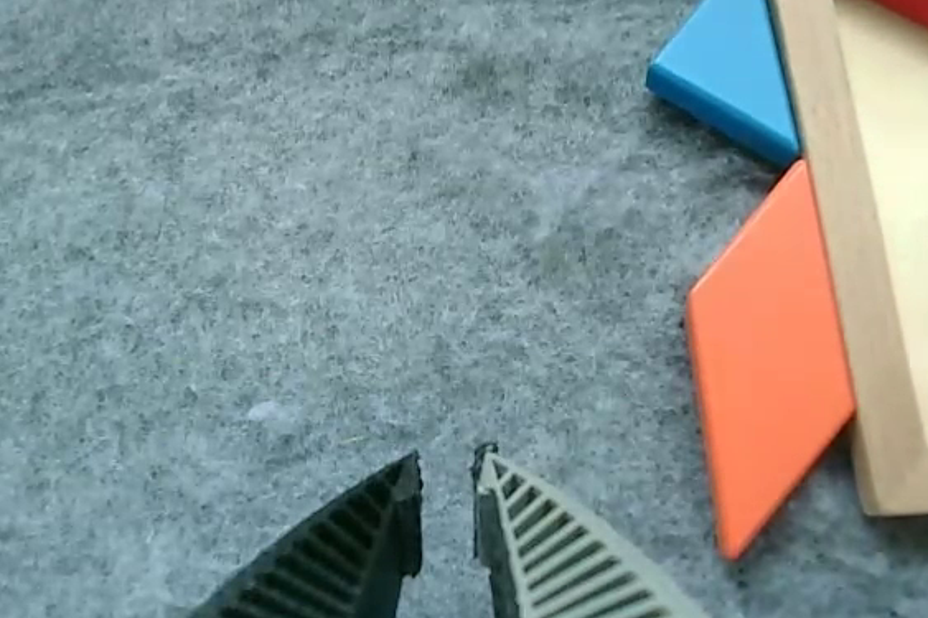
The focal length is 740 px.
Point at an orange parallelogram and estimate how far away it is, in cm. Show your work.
Position in the image: (770, 371)
Edge pixels: (694, 369), (843, 348)
Size in pixels = √((843 − 694)² + (369 − 348)²) = 150 px
Actual size ≈ 2.5 cm
Depth = focal length × actual size ÷ size in pixels = 740 × 2.5 ÷ 150 = 12.3 cm
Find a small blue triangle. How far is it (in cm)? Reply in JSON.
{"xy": [719, 71], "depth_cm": 14.6}
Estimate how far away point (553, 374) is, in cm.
15.0
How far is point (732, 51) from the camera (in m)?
0.15
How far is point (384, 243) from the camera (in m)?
0.16
